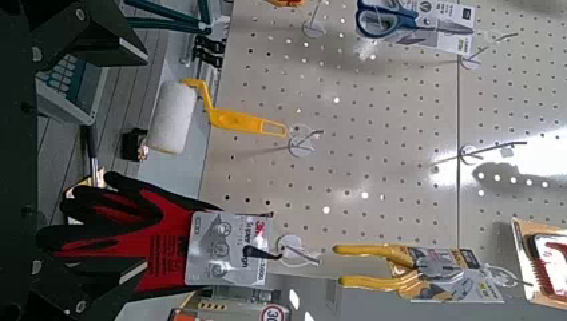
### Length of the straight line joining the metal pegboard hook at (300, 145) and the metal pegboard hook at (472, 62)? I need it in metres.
~0.351 m.

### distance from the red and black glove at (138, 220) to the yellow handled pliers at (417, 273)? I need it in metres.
~0.314 m.

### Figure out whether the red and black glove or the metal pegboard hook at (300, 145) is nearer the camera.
The red and black glove.

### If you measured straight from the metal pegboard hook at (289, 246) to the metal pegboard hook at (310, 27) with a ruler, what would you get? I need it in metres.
~0.351 m.

